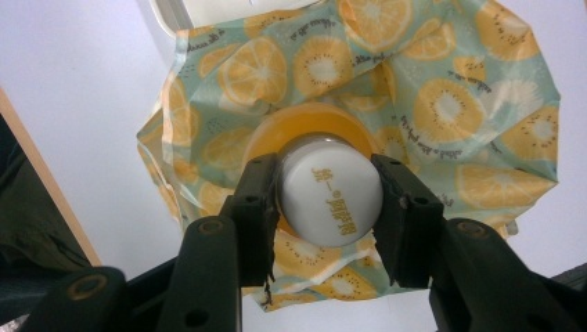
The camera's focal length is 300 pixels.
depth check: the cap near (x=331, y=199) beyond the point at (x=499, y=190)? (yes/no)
No.

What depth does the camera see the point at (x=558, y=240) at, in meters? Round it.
About 0.31 m.

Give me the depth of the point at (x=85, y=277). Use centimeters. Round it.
6 cm.

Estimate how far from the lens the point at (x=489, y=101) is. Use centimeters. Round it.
Approximately 20 cm.

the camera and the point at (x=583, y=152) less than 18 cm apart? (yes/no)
No.

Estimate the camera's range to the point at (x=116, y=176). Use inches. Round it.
Maybe 10 in.

